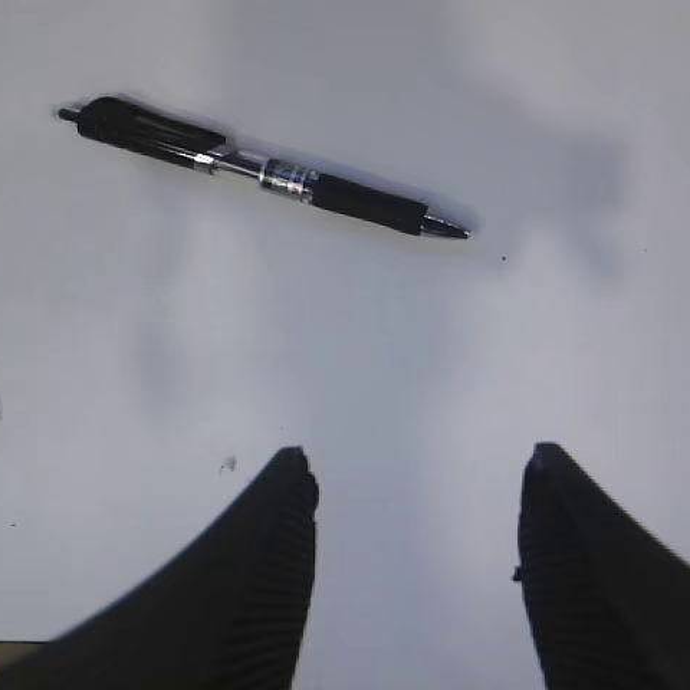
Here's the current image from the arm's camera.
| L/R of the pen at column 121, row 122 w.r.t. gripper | left |
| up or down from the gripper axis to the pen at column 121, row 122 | up |
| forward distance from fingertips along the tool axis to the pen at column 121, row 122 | 15.1 centimetres |
